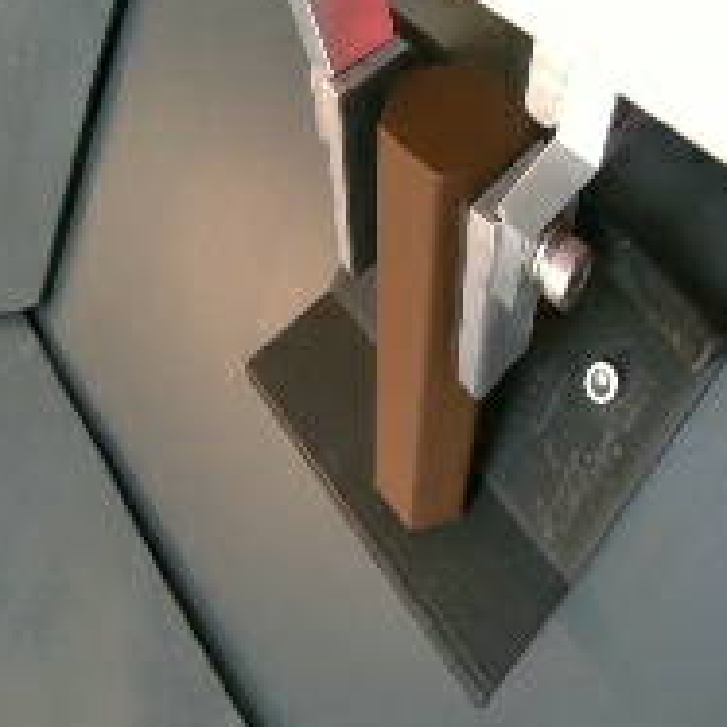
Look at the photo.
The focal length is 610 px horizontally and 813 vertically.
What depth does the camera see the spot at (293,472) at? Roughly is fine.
10 inches

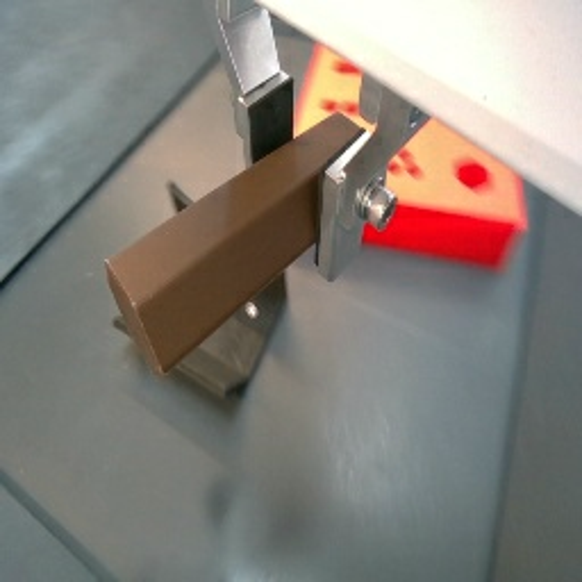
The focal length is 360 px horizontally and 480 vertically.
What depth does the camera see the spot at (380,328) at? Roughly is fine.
13 inches

